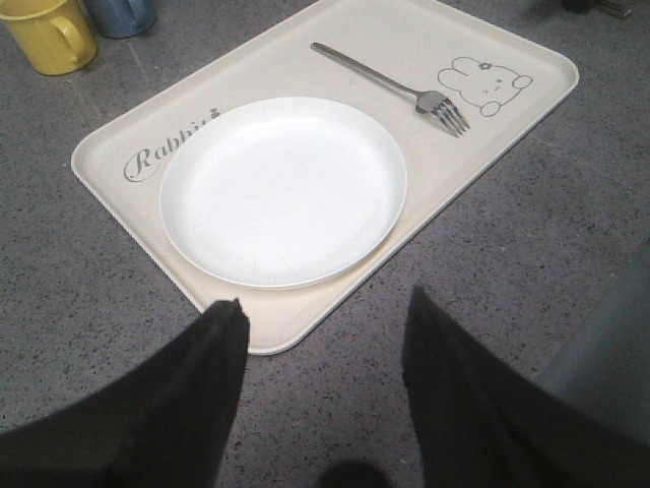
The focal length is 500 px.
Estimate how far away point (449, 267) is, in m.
0.341
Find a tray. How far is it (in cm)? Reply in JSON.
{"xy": [335, 31], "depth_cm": 51.4}
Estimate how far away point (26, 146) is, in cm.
44.5
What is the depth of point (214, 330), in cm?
9.9
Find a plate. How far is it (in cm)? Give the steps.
Location: (282, 187)
Edges: (162, 223), (404, 162)
Size in the image = √((404 - 162)² + (223 - 162)²) = 250 px
Physical size ≈ 18.3 cm
Distance from the camera = focal length × physical size / size in the image = 500 × 18.3 / 250 = 36.6 cm
